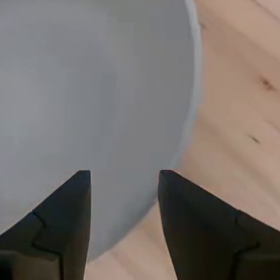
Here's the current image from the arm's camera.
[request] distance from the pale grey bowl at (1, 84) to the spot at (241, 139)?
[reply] 141 mm
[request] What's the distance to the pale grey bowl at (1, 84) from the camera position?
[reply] 190 mm
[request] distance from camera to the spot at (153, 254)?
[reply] 181 mm
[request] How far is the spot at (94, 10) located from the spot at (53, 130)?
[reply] 73 mm
